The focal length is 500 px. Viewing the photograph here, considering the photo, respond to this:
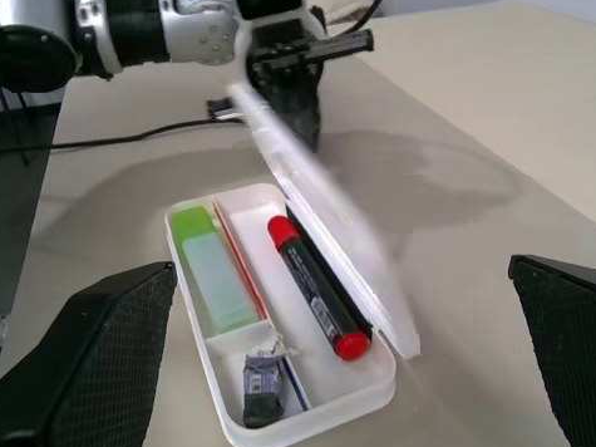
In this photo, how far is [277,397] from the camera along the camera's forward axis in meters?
0.224

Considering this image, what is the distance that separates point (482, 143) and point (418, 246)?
0.522 feet

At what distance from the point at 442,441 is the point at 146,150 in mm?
365

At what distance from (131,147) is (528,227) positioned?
352 millimetres

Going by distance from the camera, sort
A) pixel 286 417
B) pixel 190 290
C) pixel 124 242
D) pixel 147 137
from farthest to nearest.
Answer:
pixel 147 137 → pixel 124 242 → pixel 190 290 → pixel 286 417

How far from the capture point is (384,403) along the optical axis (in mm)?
226

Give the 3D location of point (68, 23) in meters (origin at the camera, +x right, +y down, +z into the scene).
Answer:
(-0.163, -0.142, 0.354)

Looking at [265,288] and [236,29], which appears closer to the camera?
[265,288]

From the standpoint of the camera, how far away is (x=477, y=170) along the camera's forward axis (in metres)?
0.391

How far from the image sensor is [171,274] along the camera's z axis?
0.102 metres

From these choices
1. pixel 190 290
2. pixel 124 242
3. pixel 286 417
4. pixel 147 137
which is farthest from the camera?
pixel 147 137

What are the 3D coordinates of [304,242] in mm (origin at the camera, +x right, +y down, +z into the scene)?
(4, 12, 301)

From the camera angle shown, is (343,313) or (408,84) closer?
(343,313)

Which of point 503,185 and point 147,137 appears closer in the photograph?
point 503,185

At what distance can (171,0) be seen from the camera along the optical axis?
36.4 centimetres

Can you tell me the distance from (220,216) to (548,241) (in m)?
0.217

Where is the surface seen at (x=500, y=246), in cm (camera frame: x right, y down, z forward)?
(12.9, 1.5, 31.1)

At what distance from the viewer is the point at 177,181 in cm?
41.6

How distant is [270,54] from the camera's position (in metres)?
0.324

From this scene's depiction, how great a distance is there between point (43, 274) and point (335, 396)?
0.212 metres

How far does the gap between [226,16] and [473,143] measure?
23.0cm

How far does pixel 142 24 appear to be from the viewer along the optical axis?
362 millimetres

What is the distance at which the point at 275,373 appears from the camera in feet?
0.761
